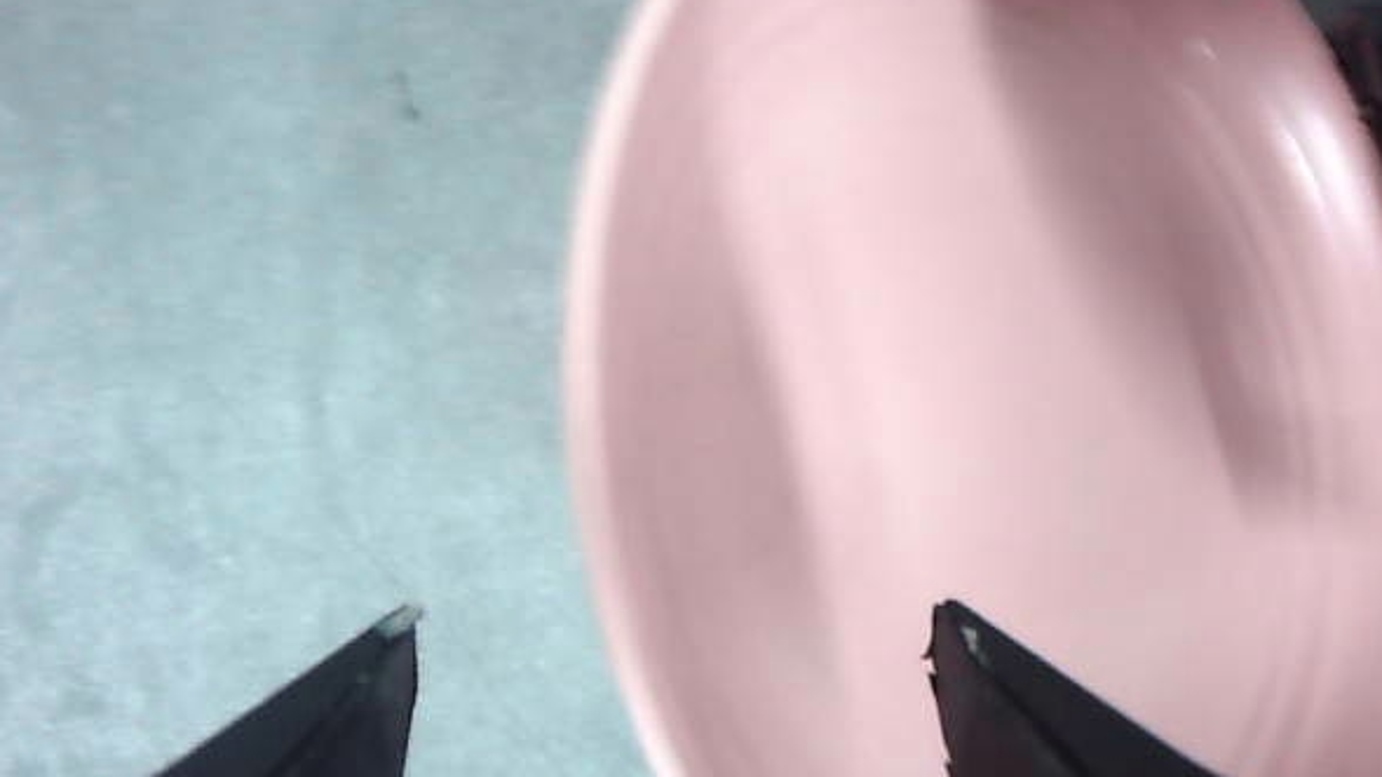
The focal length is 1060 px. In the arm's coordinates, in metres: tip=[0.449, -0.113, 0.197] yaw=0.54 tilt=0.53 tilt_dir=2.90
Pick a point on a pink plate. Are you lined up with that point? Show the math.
Pink plate: pixel (988, 259)
Where the gripper would land: (887, 523)
Error right in the image ~ 0.019 m
Error up in the image ~ 0.057 m
Image right, in the arm's axes = (cos(yaw), sin(yaw)) = (cos(0.54), sin(0.54)) = (0.858, 0.514)
Image up, in the arm's axes = (-sin(yaw), cos(yaw)) = (-0.514, 0.858)
Move = error right * image right + error up * image up = 0.019 * (0.858, 0.514) + 0.057 * (-0.514, 0.858) = (-0.013, 0.059) m
New position = tip + move = (0.449, -0.113) + (-0.013, 0.059) = (0.436, -0.054) m
Length of the move = sqrt((-0.013)**2 + 0.059**2) = 0.060 m
Lined up (within 0.02 m)? 0.060 >= 0.02, so no
